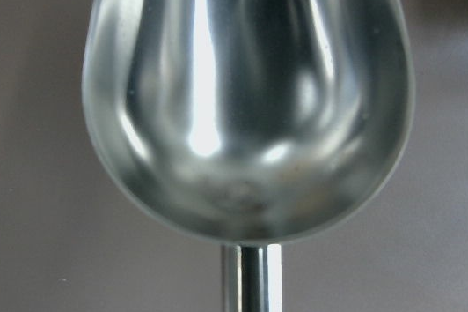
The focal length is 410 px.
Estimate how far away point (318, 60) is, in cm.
15.1
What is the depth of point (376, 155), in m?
0.160
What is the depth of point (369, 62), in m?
0.165
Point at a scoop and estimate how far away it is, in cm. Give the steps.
Pixel: (248, 73)
Opposite edges: (100, 159), (398, 159)
Span in pixels = 398 − 100 = 298 px
Actual span ≈ 11.7 cm
Distance from the camera = focal length × actual span / span in pixels = 410 × 11.7 / 298 = 16.1 cm
